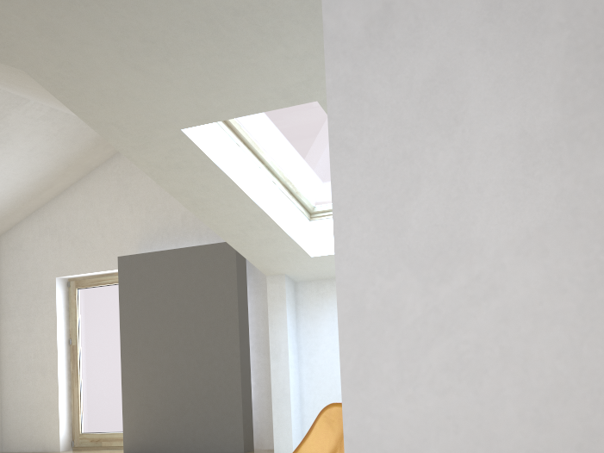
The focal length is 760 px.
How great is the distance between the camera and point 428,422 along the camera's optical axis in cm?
68

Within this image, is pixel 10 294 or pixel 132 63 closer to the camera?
pixel 132 63

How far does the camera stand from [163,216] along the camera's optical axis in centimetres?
926

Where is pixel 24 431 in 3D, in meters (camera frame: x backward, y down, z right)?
(-9.91, 2.59, -3.47)

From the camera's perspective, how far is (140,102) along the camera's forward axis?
5.23 meters

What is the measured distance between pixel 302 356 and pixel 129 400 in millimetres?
2626

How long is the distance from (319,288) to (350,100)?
252 inches

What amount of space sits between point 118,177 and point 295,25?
5.74 m

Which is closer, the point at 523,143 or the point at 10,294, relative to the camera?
the point at 523,143

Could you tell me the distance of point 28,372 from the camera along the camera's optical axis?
1001 centimetres

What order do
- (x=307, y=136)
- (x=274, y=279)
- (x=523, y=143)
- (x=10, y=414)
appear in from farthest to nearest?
(x=10, y=414) → (x=274, y=279) → (x=307, y=136) → (x=523, y=143)

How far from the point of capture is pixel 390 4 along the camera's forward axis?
77 centimetres

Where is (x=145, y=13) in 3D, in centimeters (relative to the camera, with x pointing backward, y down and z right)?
(-452, -116, -84)

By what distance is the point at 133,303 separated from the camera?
8.90 meters

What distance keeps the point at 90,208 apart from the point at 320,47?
6.02 metres

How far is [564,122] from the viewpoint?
662mm

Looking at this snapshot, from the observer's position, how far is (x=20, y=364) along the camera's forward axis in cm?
1009

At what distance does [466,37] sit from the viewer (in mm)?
721

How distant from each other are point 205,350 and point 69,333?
8.29ft

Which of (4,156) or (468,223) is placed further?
(4,156)

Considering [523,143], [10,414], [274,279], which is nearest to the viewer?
[523,143]

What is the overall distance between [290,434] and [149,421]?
2329 millimetres

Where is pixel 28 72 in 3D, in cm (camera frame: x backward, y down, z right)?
(-516, -94, -168)
